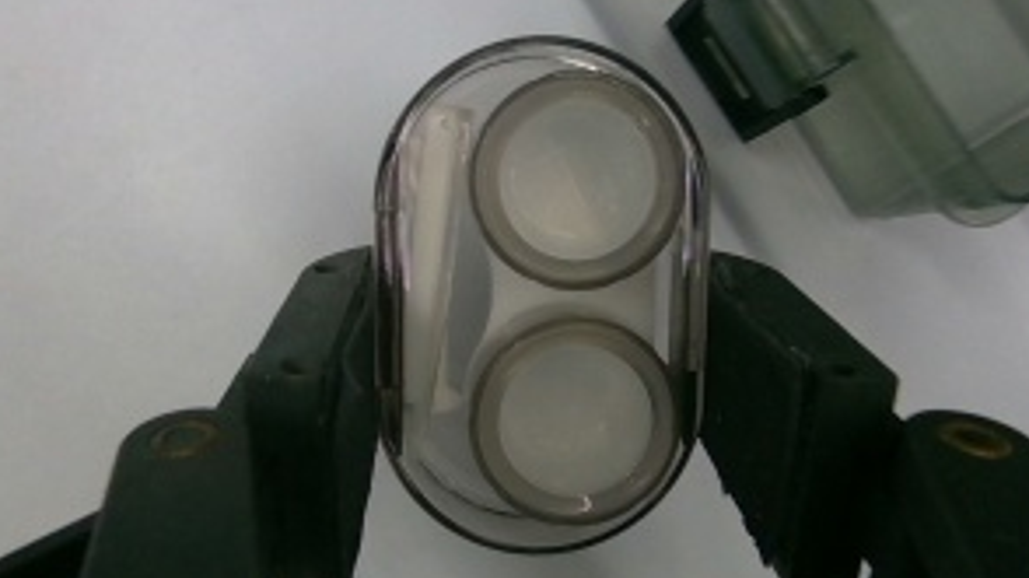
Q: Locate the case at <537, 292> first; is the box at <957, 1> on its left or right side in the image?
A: right
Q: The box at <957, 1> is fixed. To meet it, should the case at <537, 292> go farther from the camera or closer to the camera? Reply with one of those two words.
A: farther
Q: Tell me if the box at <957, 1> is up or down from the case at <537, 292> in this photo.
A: up
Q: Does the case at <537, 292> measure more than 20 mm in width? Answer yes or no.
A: yes
